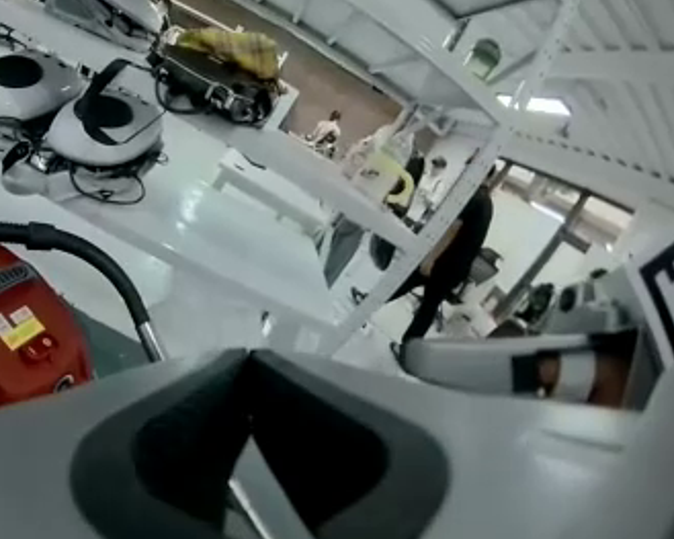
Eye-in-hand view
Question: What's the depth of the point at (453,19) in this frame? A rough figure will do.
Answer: 110 centimeters

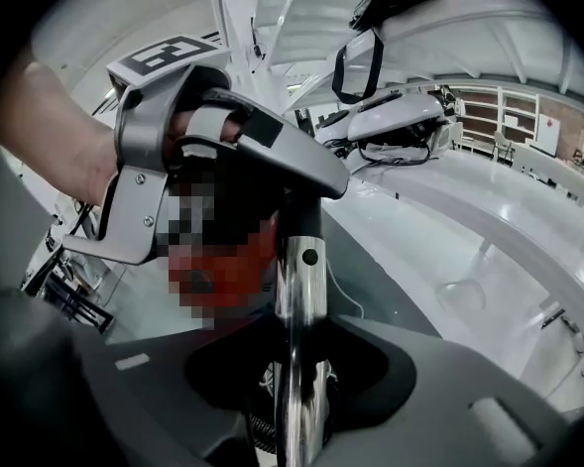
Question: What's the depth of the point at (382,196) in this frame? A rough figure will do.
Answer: 120 centimeters

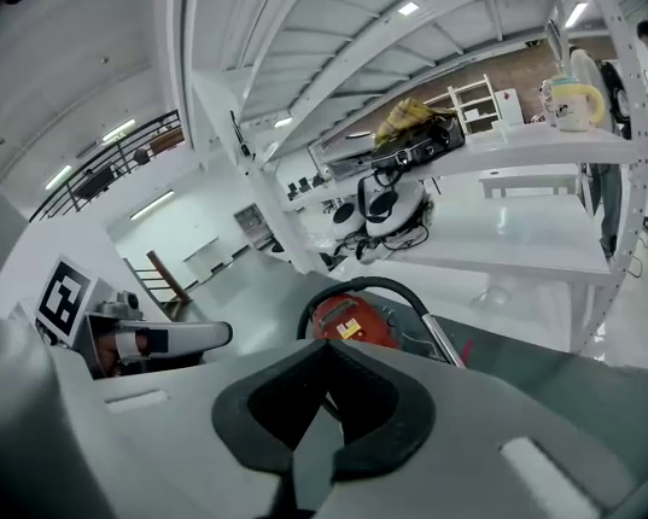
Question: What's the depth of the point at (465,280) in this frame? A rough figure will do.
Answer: 103 centimeters

